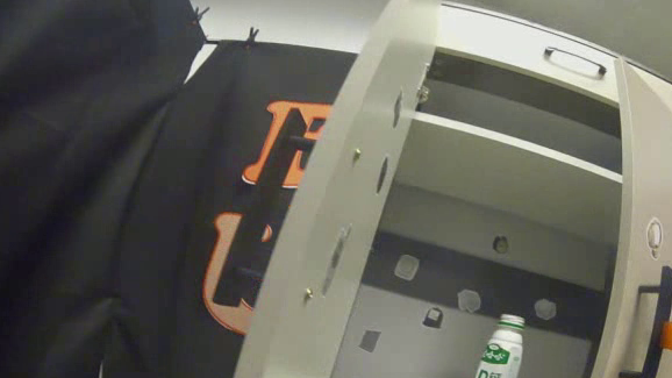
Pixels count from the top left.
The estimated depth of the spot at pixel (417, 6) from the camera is 30 cm.
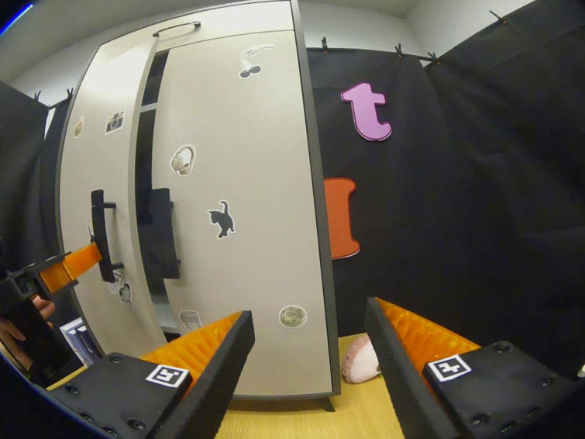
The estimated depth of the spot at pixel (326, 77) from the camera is 88 cm.
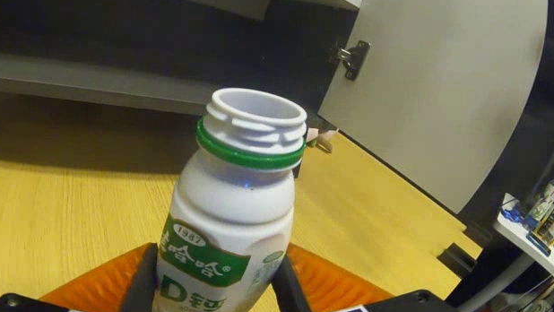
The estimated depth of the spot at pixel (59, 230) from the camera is 19 cm.
